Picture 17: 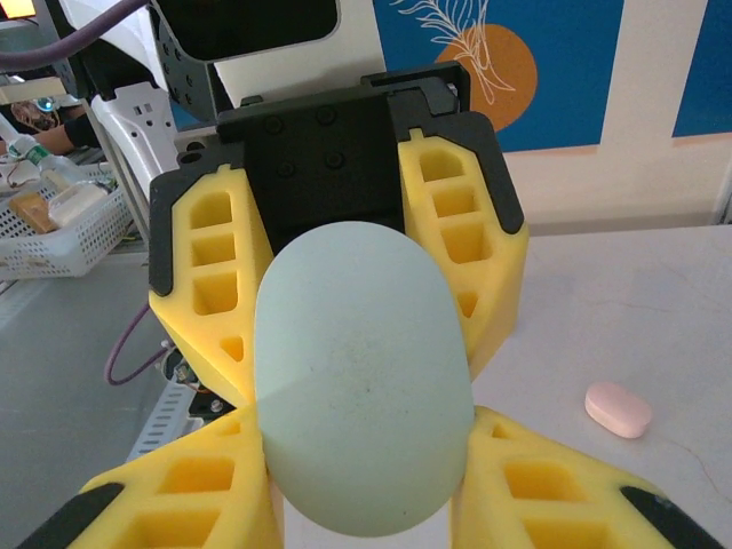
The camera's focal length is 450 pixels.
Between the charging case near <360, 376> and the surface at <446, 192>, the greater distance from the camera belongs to the surface at <446, 192>.
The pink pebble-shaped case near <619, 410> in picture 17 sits 425 mm from the camera.
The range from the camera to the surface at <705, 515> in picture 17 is 363 mm.
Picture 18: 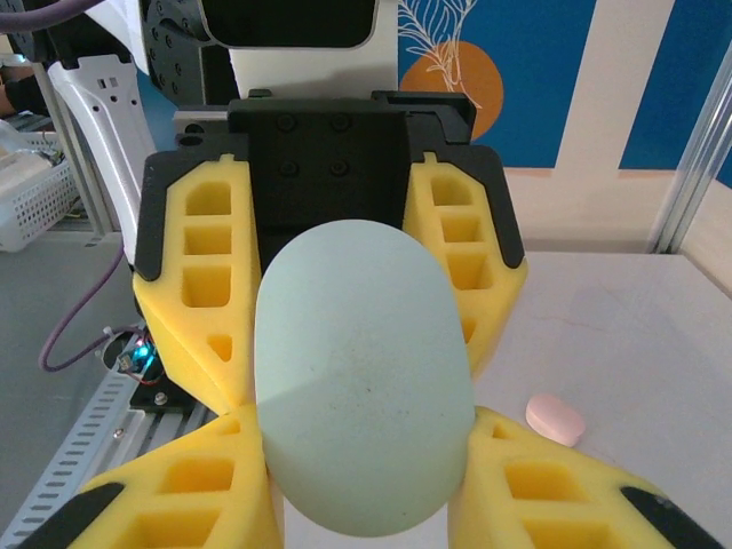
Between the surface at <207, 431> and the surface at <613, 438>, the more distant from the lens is the surface at <613, 438>.
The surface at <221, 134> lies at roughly 123 mm from the camera.
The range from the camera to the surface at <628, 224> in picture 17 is 789 mm.
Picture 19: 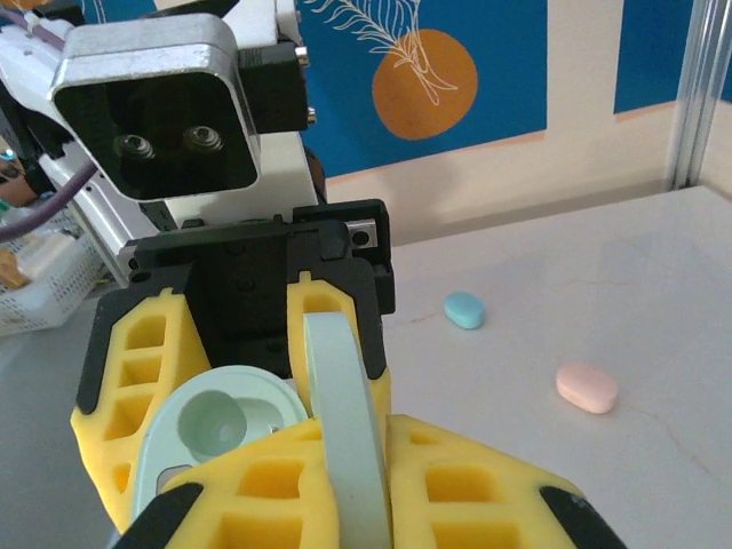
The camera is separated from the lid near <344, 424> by 67 mm.
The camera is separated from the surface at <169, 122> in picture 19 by 108 mm.
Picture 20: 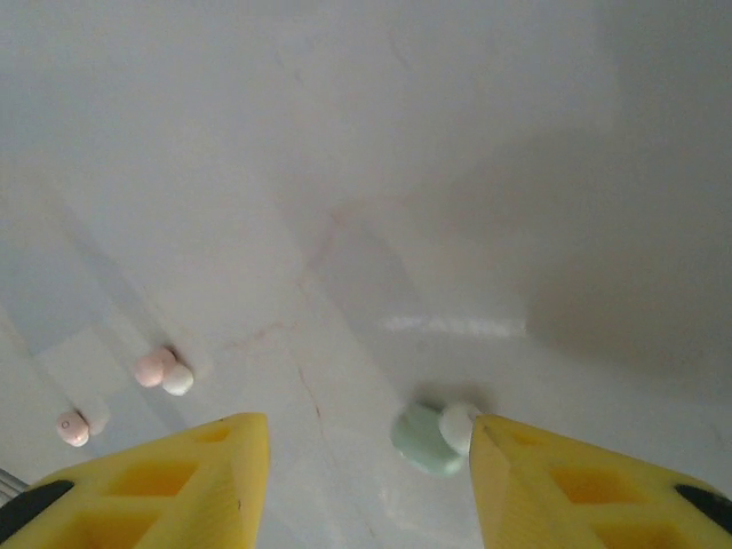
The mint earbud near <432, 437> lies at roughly 125 mm from the camera.
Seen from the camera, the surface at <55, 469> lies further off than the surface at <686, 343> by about 307 mm.
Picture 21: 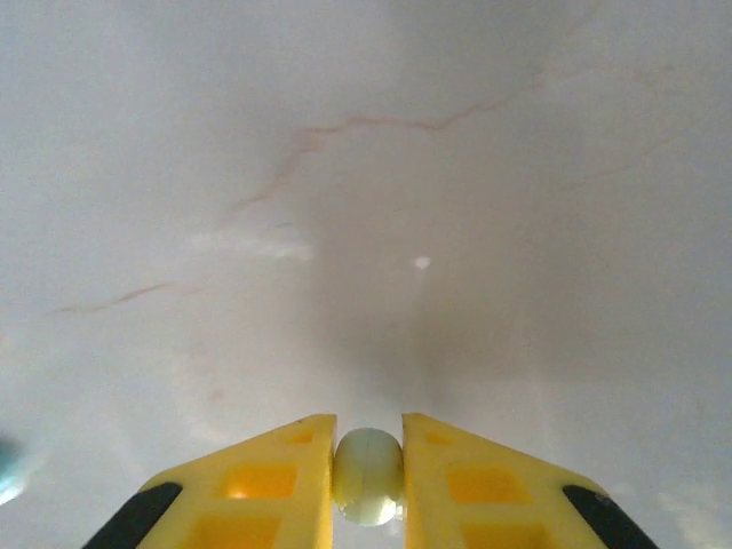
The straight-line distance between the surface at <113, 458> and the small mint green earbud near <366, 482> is 107 mm.
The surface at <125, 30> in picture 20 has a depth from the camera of 130 mm.
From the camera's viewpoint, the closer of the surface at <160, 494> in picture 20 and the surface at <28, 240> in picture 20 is the surface at <160, 494> in picture 20.
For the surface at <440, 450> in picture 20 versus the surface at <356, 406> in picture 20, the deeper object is the surface at <356, 406> in picture 20.
